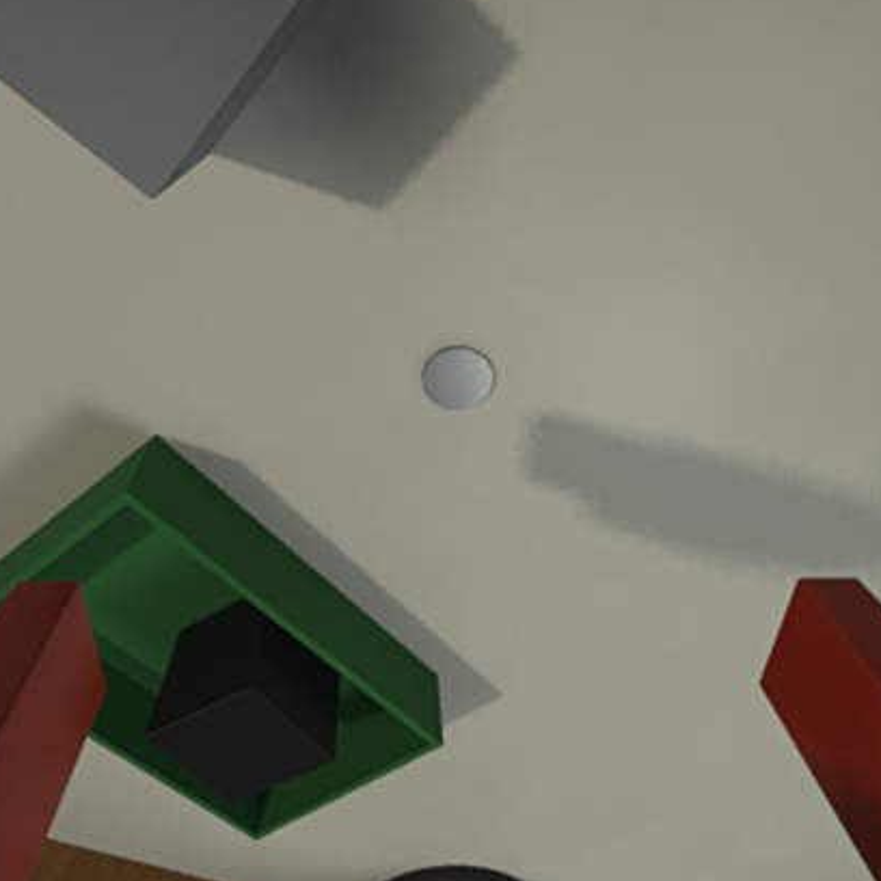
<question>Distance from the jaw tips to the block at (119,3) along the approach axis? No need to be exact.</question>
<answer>6 centimetres</answer>
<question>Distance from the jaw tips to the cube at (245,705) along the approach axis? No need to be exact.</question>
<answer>6 centimetres</answer>
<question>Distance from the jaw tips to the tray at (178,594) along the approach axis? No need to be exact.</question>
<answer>11 centimetres</answer>
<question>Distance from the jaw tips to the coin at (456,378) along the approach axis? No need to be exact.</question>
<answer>10 centimetres</answer>
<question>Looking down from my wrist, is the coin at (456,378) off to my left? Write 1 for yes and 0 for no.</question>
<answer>0</answer>
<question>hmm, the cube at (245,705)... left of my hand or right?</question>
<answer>left</answer>
